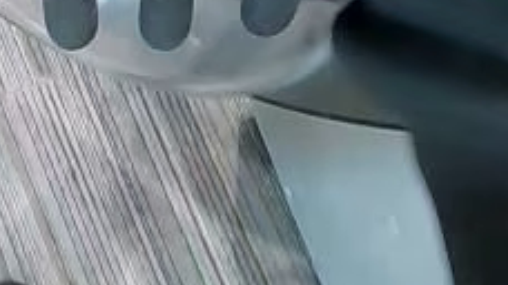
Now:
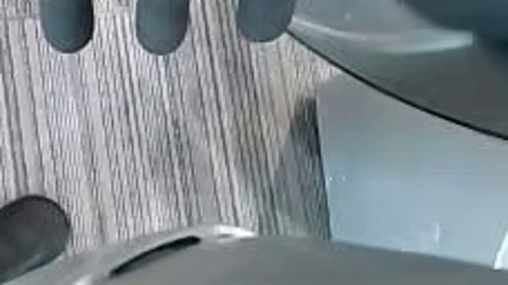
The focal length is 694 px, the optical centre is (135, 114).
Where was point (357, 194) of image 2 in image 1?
[317, 201]
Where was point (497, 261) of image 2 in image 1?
hidden
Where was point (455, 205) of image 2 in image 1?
[398, 192]
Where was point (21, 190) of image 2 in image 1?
out of view
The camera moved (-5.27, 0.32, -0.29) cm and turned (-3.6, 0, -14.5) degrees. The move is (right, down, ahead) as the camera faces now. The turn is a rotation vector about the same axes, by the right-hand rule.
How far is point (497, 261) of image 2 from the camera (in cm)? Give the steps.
In image 1: hidden, so can't triangulate
Depth by eye ≈ 41.4 cm
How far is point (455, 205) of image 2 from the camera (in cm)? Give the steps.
In image 1: (398, 192)
Lens distortion: small
Corrected for the turn = (398, 192) rotated by (3.6, 0, 14.5) degrees = (374, 211)
Disparity in x = 374 - 455 = -81 px
Pixels from centre = 374 - 135 = 239 px
Depth = (focal length · move right - pixels from centre · move ahead) / disparity = (694 · (-5.27) - 239 · (-0.29)) / (-81) = (-3657.38 - (-69.31)) / (-81) = -3588.07 / (-81) = 44.3 cm
